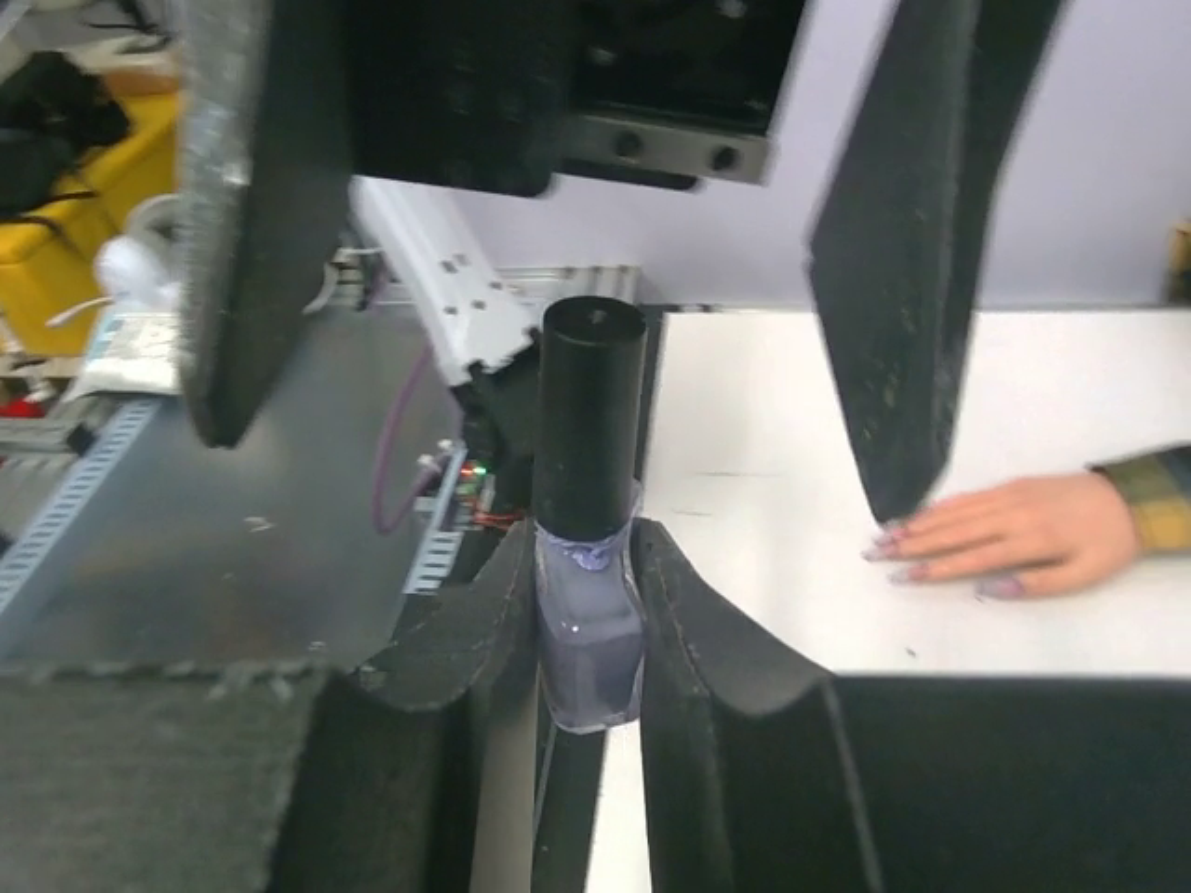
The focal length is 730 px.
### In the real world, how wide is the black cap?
~14mm

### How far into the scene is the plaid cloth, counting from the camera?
~473mm

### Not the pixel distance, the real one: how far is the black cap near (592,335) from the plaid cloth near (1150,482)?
~525mm

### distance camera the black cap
~96mm

